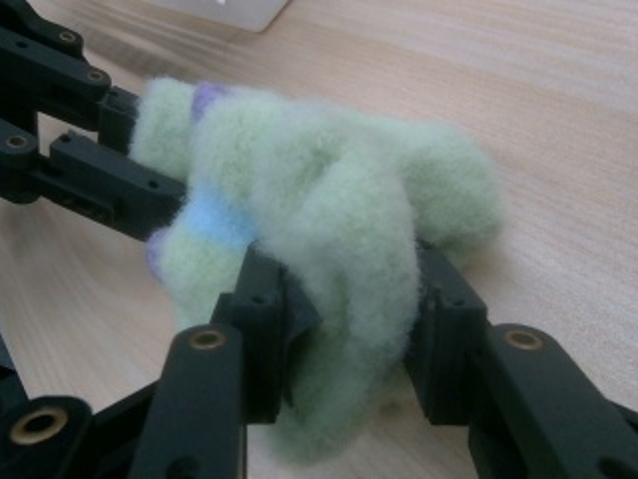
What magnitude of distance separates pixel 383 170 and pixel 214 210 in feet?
0.119

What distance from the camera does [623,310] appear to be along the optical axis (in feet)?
0.330

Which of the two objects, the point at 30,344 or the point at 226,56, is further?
the point at 226,56

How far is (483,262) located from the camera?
0.116m

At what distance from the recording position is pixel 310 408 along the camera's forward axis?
0.272 feet

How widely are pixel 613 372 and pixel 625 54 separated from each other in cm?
8.9

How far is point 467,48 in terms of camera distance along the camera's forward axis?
148 millimetres

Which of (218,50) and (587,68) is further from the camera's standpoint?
(218,50)

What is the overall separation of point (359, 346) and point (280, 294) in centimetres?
1.7

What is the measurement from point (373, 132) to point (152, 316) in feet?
0.360

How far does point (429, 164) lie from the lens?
8.4 cm

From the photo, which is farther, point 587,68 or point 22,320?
point 22,320

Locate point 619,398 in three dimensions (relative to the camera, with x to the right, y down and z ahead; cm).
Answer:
(6.4, 3.4, 9.4)

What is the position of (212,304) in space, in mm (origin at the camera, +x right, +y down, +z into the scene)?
(-22, 13, 88)

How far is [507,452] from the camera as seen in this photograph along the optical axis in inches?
2.56

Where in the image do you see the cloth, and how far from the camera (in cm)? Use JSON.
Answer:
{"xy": [325, 210], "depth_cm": 7.3}

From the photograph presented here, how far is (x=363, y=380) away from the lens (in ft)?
0.259

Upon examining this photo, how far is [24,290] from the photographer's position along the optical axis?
0.189m
